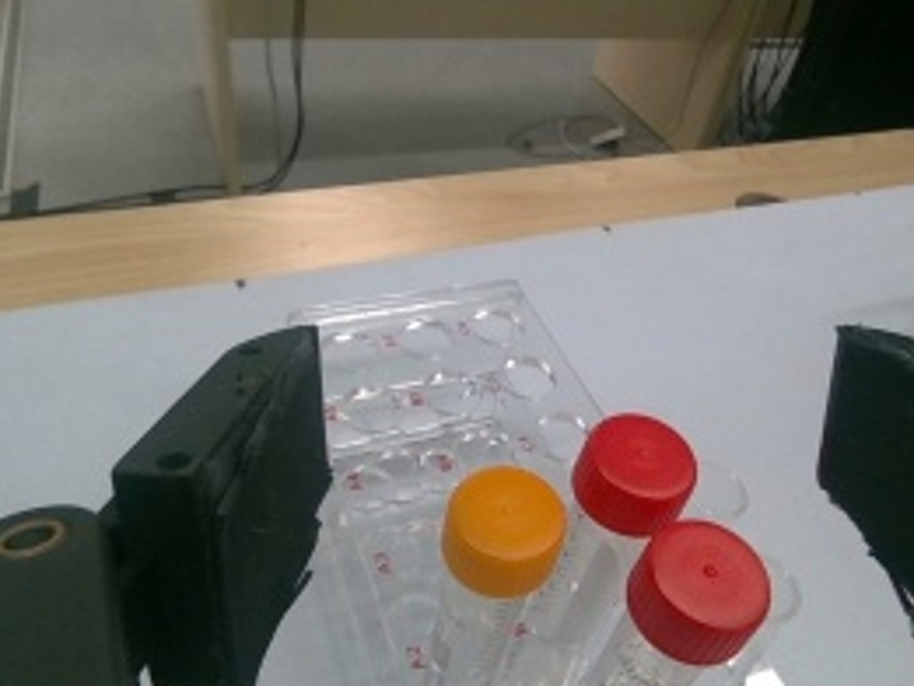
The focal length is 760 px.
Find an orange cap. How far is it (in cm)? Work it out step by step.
Position in the image: (506, 512)
Edge pixels: (488, 596), (519, 471)
Size in the image = √((519 - 488)² + (596 - 471)²) = 129 px
Actual size ≈ 2.2 cm
Depth = focal length × actual size / size in the image = 760 × 2.2 / 129 = 13.0 cm
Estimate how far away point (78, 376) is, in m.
0.296
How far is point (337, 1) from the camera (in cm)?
138.4
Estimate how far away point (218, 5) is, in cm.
133.6
